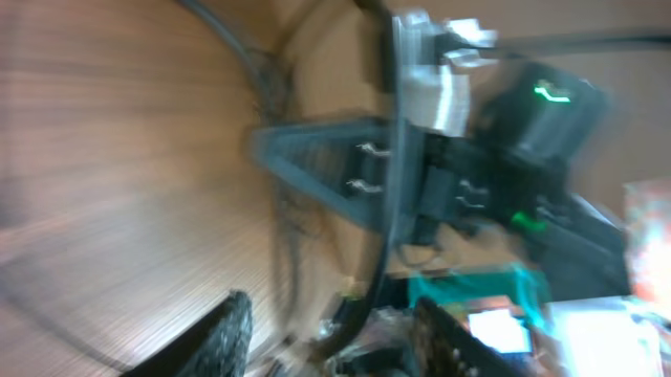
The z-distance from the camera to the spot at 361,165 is 188 millimeters.
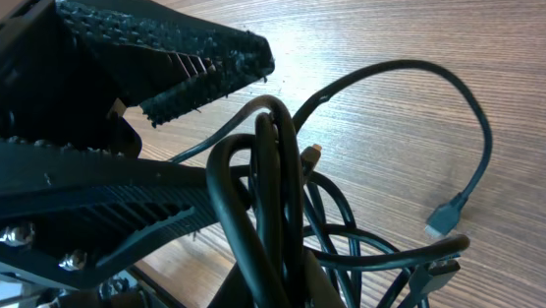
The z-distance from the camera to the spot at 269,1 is 438 millimeters.
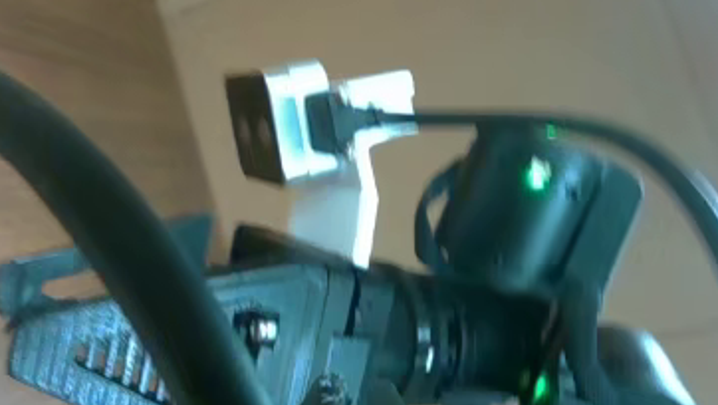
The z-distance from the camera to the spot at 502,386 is 266 millimeters.
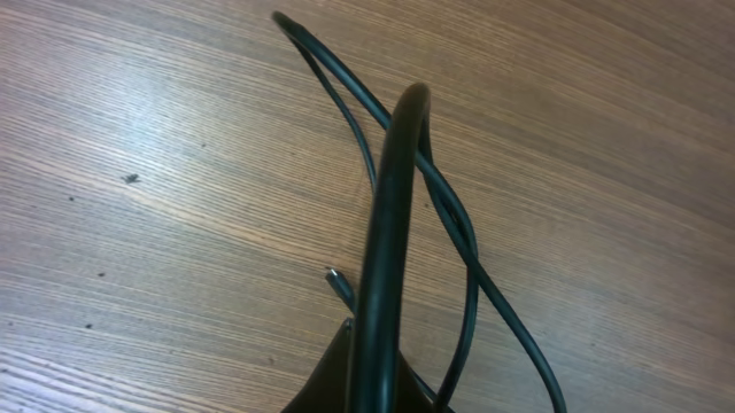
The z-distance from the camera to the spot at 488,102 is 314 millimeters.
